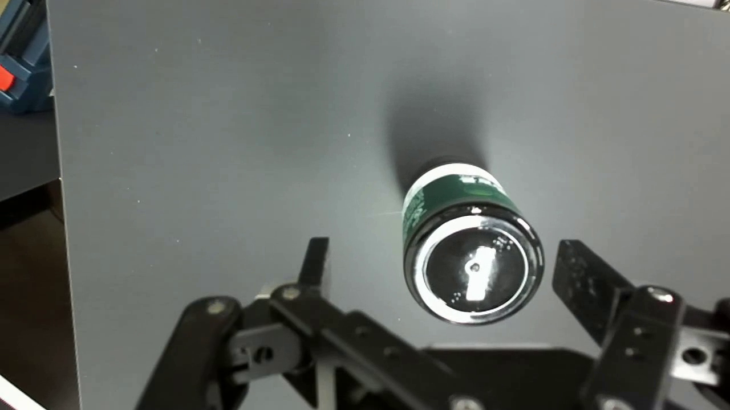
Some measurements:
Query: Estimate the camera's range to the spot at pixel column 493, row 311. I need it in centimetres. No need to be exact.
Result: 20 centimetres
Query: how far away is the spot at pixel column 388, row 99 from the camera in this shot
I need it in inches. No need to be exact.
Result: 11 inches
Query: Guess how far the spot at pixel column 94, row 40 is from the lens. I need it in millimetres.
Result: 281 millimetres
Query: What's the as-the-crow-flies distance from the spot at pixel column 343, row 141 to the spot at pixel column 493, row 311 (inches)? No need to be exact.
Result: 6 inches
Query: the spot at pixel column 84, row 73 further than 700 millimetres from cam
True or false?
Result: False
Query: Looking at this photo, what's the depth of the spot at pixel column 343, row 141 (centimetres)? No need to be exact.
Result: 29 centimetres
